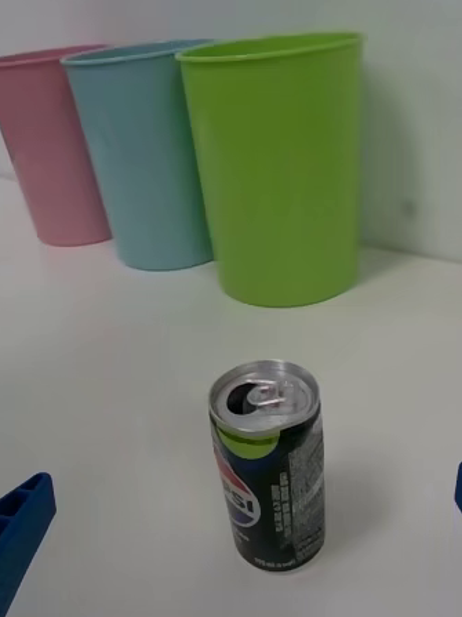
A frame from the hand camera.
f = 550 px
### So how far away from us is the can at 270,463 in this picture?
Approx. 9.4 inches

### So how far away from us is the spot at pixel 145,450 in this picture?
Approx. 14.7 inches

### So how far away from us is the green bin at 279,169 in this picture?
Approx. 18.0 inches

### So how far away from us is the spot at pixel 322,373 in this picture?
Approx. 16.7 inches

### So how far away from us is the spot at pixel 47,112 in this picture?
Approx. 24.8 inches

### So how far away from us is the spot at pixel 435,273 in this picture?
Approx. 21.4 inches

### the depth at the spot at pixel 134,514?
Approx. 12.9 inches

